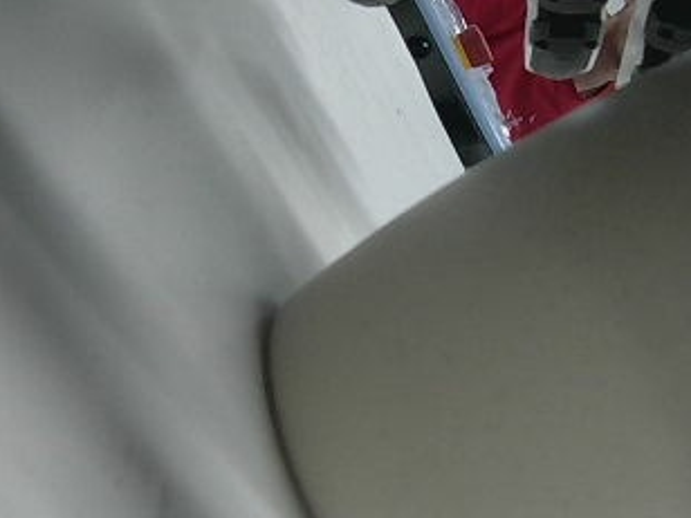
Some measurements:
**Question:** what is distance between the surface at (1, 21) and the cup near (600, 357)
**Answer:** Around 87 mm

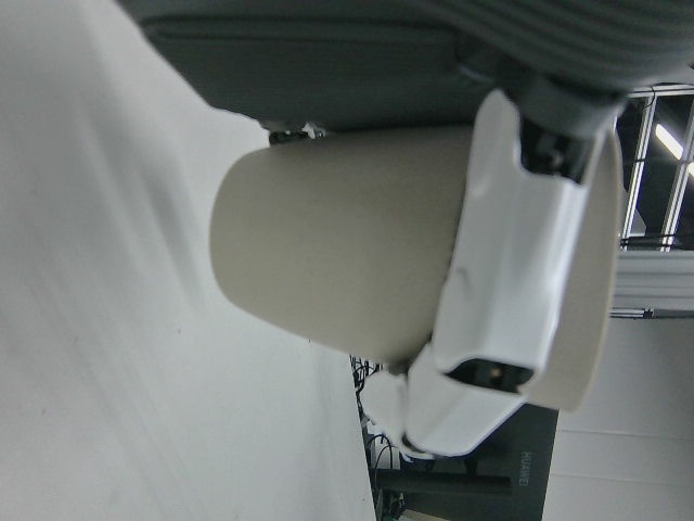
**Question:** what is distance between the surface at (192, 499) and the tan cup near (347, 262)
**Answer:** Around 282 mm

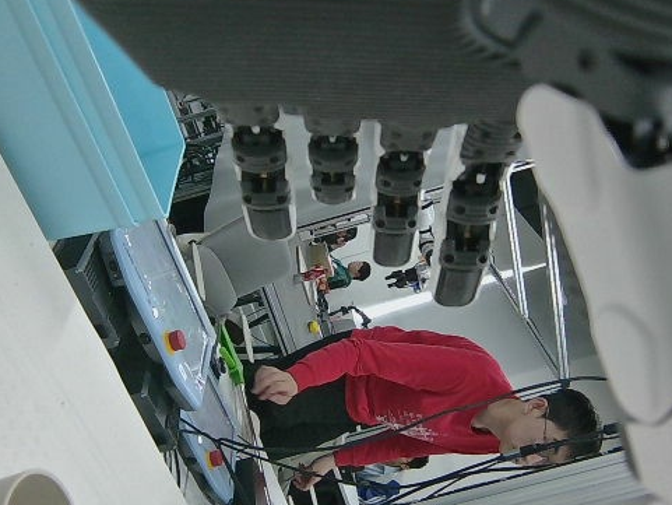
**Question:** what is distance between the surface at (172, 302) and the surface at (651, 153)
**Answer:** Around 930 mm

